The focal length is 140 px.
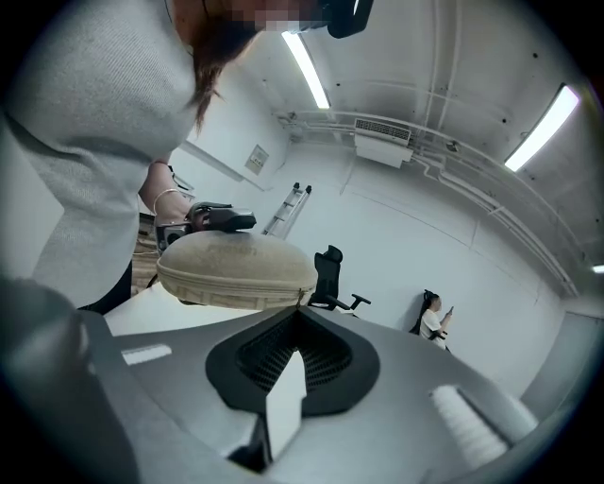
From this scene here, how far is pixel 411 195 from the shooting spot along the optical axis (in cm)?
202.0

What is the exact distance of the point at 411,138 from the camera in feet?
5.187

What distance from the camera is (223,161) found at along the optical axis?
2.262 metres

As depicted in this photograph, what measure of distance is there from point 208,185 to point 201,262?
9.531 feet

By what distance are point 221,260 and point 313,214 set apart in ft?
8.815

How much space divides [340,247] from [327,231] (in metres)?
0.369

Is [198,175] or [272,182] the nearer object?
[198,175]

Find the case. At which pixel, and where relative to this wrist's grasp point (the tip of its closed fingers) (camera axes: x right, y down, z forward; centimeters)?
(236, 268), offset (-3.9, -3.0, -0.9)

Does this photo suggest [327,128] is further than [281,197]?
No

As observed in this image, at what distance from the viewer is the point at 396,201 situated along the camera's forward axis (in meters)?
2.114

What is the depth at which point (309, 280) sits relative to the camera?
0.401 feet

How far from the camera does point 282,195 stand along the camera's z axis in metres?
3.119

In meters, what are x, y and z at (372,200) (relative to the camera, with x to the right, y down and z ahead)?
(1.278, -0.630, 2.301)

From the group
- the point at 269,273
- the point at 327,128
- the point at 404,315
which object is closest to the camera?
the point at 269,273

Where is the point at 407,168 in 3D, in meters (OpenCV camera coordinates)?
(1.968, -1.243, 2.094)

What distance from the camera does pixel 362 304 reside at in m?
2.067

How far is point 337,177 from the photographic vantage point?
104.46 inches
